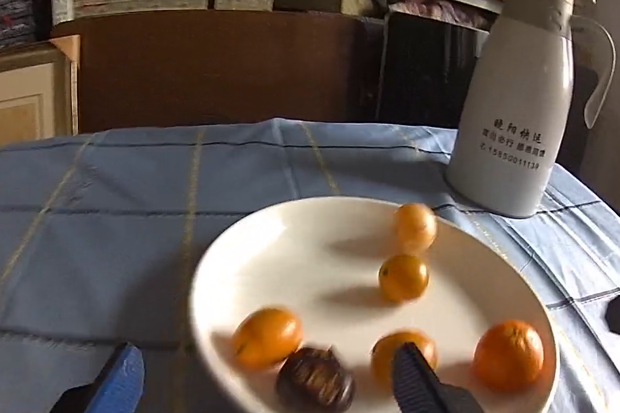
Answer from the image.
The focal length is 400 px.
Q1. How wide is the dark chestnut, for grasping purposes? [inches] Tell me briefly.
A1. 1.6 inches wide.

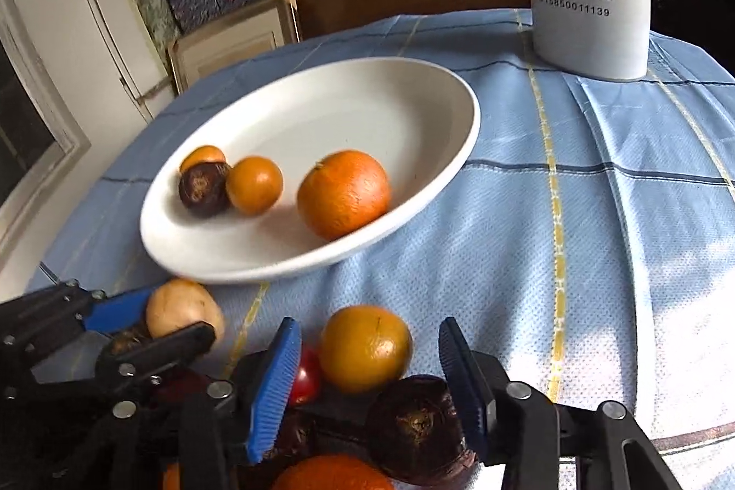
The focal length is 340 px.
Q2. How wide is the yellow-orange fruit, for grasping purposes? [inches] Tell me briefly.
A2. 1.4 inches wide.

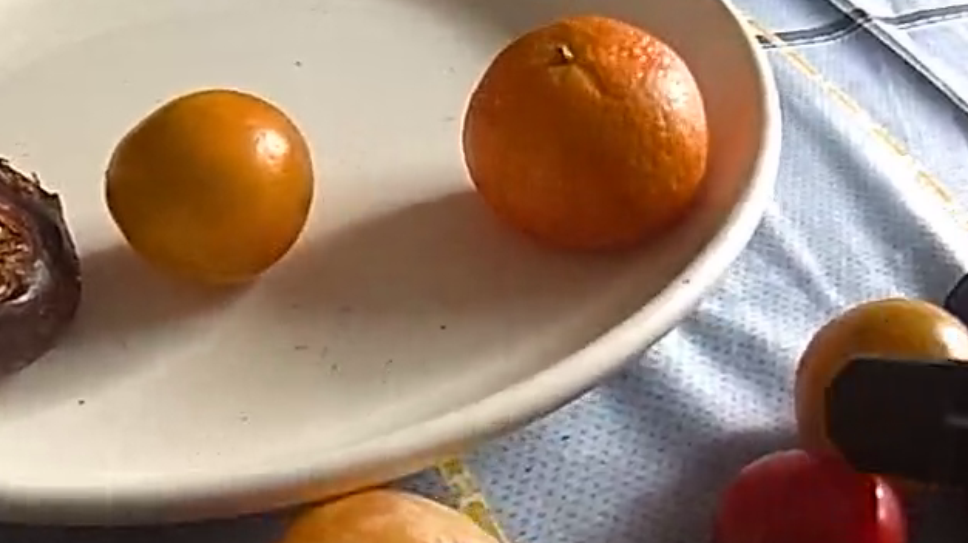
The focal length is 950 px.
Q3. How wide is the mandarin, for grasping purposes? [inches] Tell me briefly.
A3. 1.9 inches wide.

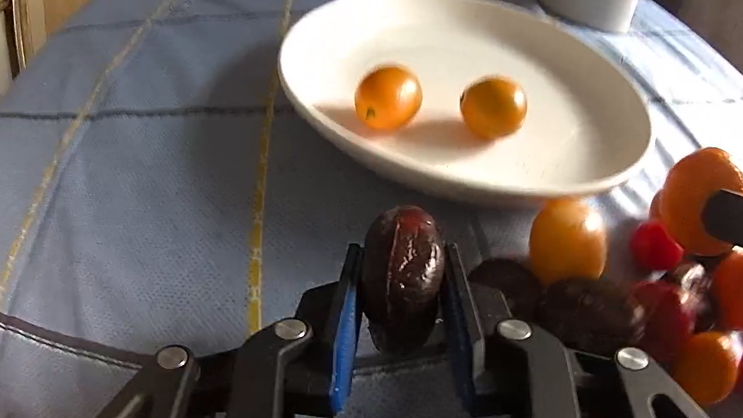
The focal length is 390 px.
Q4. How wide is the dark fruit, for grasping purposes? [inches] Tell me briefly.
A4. 0.9 inches wide.

